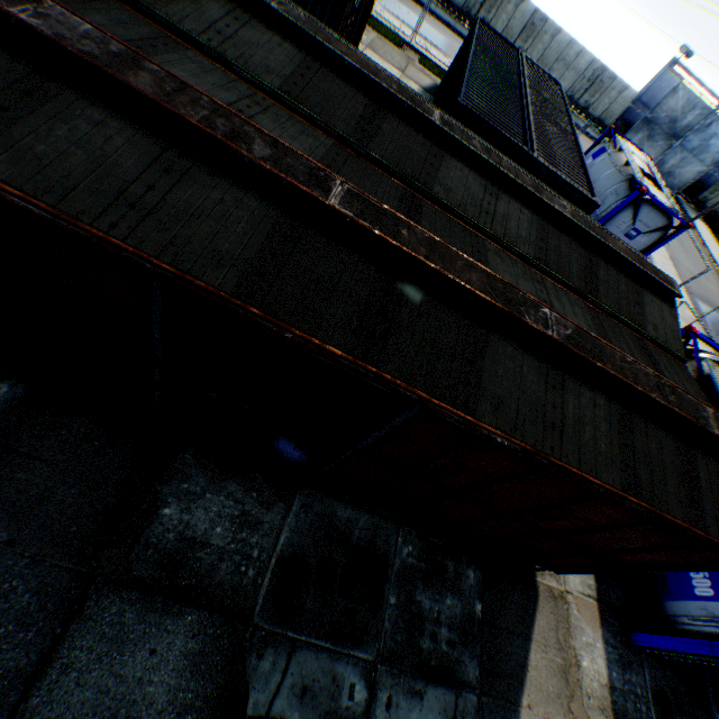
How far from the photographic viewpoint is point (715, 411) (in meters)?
5.23

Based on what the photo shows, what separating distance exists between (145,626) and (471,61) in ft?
57.7

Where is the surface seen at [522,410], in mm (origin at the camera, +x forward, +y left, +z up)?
(3846, -1749, -547)

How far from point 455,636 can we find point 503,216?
23.0ft

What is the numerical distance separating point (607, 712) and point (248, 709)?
646 centimetres

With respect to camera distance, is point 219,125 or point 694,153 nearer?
point 219,125

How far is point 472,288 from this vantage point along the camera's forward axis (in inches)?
157

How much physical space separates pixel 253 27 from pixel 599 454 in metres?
7.32

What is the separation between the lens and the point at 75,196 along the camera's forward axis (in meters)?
2.79

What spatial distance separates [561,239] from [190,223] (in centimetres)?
612

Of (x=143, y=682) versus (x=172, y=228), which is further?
(x=143, y=682)

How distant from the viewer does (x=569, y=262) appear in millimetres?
6246

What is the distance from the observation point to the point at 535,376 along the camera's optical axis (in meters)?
4.11

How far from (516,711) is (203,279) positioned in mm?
7901

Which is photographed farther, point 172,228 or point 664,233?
point 664,233

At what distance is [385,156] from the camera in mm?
5309

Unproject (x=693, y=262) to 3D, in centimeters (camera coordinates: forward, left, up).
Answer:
(2561, -2381, 692)

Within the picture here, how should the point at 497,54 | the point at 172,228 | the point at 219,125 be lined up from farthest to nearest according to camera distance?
the point at 497,54 > the point at 219,125 > the point at 172,228

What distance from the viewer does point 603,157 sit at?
18.1m

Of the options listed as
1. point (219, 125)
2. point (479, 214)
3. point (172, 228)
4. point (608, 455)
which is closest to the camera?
point (172, 228)

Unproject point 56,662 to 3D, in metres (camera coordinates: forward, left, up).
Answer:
(3.96, 3.33, -3.33)

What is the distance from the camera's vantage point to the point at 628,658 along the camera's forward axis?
7.18m

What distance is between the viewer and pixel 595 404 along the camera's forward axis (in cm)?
436
